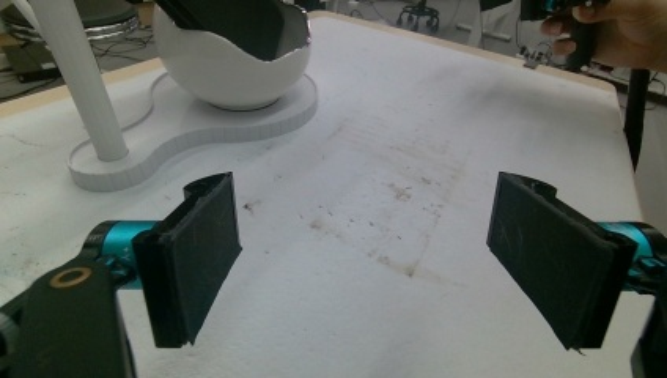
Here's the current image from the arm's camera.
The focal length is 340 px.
[request] Tell me the distance between the camera and the spot at pixel (378,281).
[reply] 8.1 inches
[request] Tell me the distance between the camera and the egg-shaped cup at (228,74).
[reply] 10.7 inches
[request] Tell me the distance between the camera and the spot at pixel (573,134).
[reply] 14.8 inches
[request] Tell me the distance between the camera and the spot at pixel (475,95).
[reply] 17.1 inches
